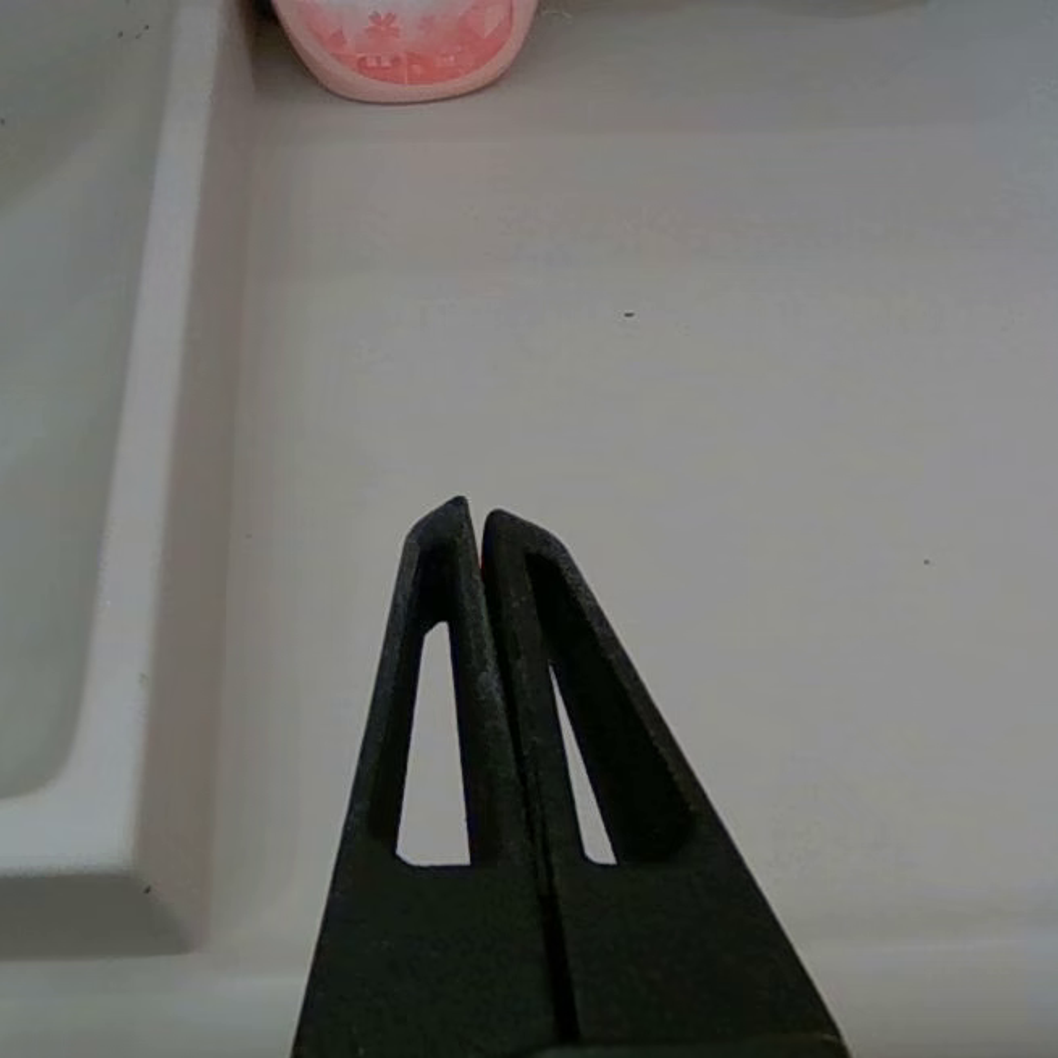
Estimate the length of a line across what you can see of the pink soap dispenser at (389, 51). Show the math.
Actual size ≈ 8.4 cm
Edges: (298, 51), (517, 51)
Size in pixels = 517 − 298 = 219 px
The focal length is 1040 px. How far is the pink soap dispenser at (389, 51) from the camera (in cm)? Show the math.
Distance from the camera = focal length × actual size ÷ size in pixels = 1040 × 8.4 ÷ 219 = 39.9 cm
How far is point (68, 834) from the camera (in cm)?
21.8
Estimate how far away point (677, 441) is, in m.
0.33
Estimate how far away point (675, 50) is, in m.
0.42
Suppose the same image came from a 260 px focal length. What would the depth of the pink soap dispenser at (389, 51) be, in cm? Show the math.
Distance from the camera = focal length × actual size ÷ size in pixels = 260 × 8.4 ÷ 219 = 10.0 cm
